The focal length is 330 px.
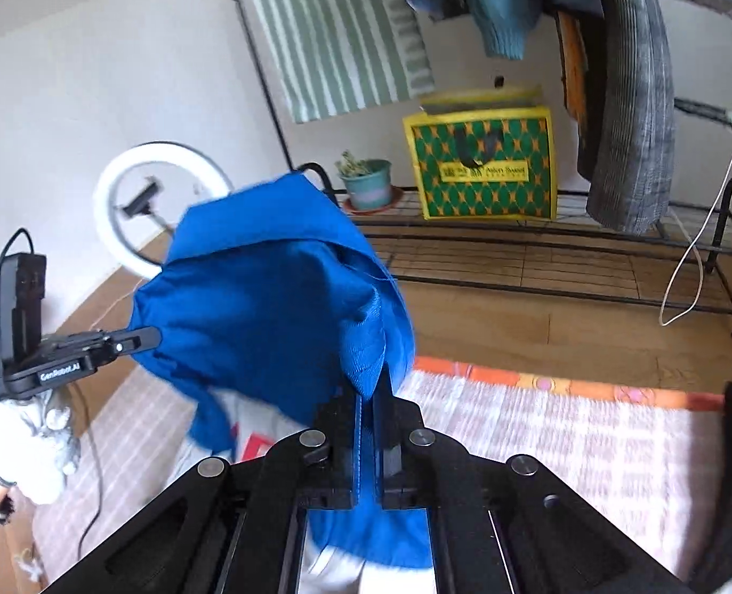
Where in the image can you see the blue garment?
(266, 308)

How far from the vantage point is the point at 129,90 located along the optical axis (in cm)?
143.4

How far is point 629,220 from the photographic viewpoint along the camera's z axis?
44.7 cm

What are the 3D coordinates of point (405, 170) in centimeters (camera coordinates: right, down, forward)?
(12.3, -39.2, 96.2)

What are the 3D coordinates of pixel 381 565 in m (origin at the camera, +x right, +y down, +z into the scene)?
(0.014, 0.229, 0.209)

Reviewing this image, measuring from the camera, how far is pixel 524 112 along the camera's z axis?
0.55m

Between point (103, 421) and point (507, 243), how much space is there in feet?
3.95

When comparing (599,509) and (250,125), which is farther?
(250,125)

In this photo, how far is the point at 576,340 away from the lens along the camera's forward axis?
0.70m

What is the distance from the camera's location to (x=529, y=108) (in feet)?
1.78

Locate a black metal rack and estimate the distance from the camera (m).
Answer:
[559, 254], 0.894 m

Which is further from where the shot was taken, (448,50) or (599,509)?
(448,50)

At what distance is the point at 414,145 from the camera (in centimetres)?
71.2

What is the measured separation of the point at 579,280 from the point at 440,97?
0.64 meters

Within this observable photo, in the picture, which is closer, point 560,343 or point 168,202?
point 560,343

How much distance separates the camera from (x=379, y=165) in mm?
900

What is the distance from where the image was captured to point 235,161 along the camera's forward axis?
1.58m

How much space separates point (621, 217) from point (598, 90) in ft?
0.83

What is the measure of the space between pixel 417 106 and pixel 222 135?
1201 millimetres
